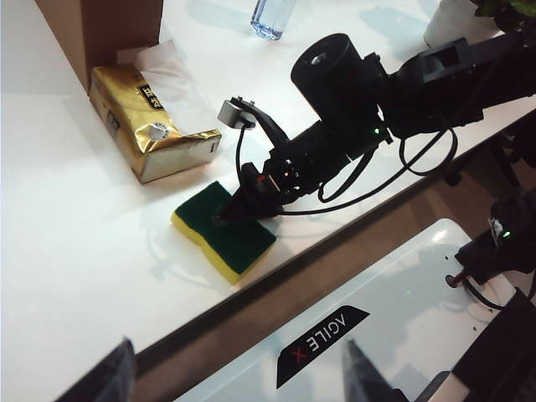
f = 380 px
(1) To bring the brown cardboard box at (92, 29) to the sponge, is the motion to the right or to the left in the image?
Solution: right
(2) In the photo, does the tissue pack need to be moved right or left to come in line with the stationary gripper?
Solution: right
(3) To get the sponge onto the tissue pack, is the required image direction down or up?
Solution: up
(4) To avoid the brown cardboard box at (92, 29), does the gripper need to move down or up in the image?
Solution: down
(5) Would moving the gripper ahead by 140 millimeters carry its fingertips past the sponge?
Solution: no
